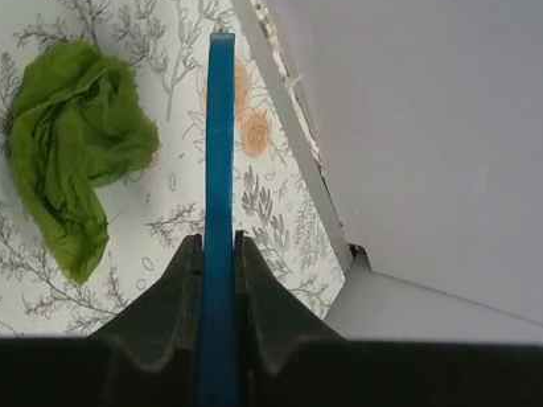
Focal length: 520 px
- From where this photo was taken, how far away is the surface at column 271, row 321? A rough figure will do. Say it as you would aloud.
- Eighty-five millimetres.
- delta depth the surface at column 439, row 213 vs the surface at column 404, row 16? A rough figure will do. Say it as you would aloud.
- One hundred twenty-seven millimetres.
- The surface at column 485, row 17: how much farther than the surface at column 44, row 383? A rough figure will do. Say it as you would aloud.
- Two hundred twenty-eight millimetres.
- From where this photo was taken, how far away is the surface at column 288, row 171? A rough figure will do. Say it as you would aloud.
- Three hundred sixty-four millimetres.
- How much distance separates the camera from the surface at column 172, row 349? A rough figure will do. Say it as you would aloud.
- Sixty-nine millimetres.
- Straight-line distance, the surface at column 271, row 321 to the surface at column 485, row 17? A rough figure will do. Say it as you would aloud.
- Two hundred thirty-three millimetres.
